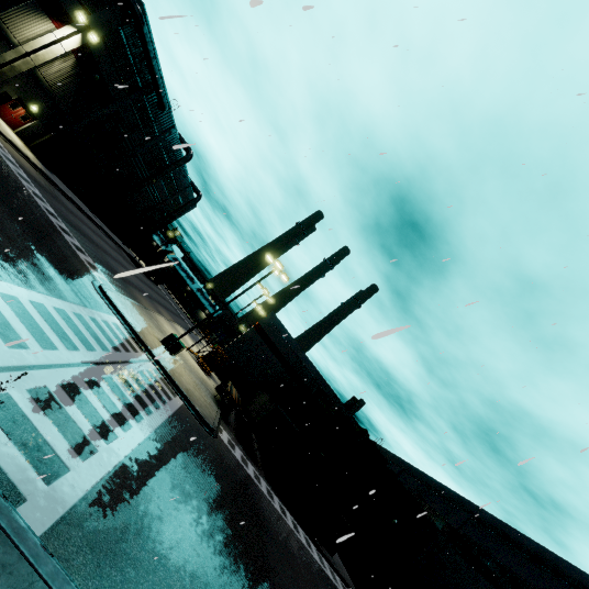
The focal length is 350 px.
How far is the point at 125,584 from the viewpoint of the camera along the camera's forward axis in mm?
5757

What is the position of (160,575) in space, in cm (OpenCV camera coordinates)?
(-262, 557, 673)

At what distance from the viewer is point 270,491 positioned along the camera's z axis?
23682 mm

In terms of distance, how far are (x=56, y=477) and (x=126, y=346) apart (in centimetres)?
1132

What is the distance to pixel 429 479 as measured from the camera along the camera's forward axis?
3160 centimetres

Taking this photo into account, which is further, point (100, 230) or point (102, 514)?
point (100, 230)

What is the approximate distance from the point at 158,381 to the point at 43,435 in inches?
438

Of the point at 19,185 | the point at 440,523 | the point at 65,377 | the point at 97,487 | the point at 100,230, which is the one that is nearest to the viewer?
the point at 97,487

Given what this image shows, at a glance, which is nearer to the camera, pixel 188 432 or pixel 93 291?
pixel 188 432

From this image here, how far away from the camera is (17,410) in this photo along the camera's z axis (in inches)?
259

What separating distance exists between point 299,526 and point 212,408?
1042 cm

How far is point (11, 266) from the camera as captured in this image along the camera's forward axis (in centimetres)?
1134

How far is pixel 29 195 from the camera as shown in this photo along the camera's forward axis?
21.5 m

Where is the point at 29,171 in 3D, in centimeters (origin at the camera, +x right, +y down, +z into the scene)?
(-1964, -895, 2756)

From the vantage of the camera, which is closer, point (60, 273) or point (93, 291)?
point (60, 273)

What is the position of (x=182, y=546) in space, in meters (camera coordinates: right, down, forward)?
(-2.67, 6.11, 8.24)

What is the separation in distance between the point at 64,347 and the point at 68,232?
17308 millimetres

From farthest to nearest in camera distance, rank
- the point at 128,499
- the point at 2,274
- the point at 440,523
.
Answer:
the point at 440,523
the point at 2,274
the point at 128,499

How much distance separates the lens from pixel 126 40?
33075 millimetres

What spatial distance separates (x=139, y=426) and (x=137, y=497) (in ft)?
11.1

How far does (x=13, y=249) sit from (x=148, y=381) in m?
7.11

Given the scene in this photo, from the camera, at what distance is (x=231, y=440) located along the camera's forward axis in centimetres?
2410

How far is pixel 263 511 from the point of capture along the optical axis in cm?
1775
